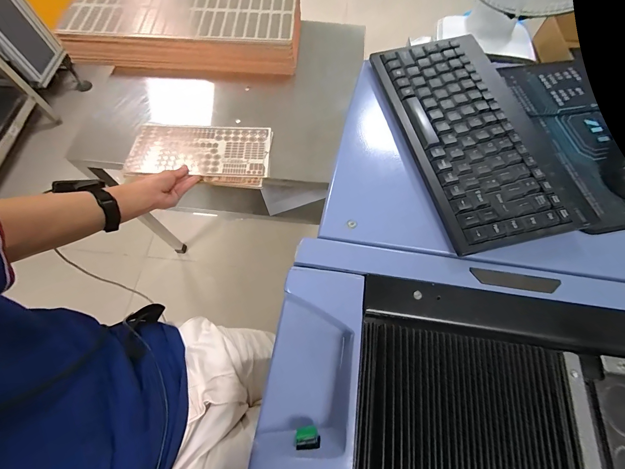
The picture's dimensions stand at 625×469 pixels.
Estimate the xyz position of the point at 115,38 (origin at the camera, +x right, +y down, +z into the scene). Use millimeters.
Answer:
(-512, -509, 737)

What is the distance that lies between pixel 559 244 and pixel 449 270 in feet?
0.40

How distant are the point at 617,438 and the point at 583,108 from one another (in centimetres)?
37.6

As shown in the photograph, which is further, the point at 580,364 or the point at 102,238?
the point at 102,238

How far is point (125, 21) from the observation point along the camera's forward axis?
0.77 meters

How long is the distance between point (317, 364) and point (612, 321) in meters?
0.28

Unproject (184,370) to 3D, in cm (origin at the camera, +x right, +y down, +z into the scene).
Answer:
(-18.8, 20.0, 41.6)

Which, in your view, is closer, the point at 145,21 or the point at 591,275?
the point at 591,275

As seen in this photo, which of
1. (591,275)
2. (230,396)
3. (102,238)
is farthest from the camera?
(102,238)

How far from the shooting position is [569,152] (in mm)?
342

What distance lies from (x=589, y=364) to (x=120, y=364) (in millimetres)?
511

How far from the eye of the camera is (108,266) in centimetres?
116.1

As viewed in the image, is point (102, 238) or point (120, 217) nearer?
point (120, 217)

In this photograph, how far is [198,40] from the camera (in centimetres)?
73.7

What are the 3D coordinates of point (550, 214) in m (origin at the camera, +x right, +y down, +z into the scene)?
(0.238, -0.020, 0.283)

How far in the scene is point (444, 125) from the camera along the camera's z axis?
13.01 inches

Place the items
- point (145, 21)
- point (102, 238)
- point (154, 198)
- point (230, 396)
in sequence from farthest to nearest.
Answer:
point (102, 238)
point (145, 21)
point (154, 198)
point (230, 396)

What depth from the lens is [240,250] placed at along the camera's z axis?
128.6cm

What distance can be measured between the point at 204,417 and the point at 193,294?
917 millimetres

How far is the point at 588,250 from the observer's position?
292mm

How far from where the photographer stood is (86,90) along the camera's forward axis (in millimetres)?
1645

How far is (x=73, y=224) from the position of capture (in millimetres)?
413

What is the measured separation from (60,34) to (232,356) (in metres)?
0.93
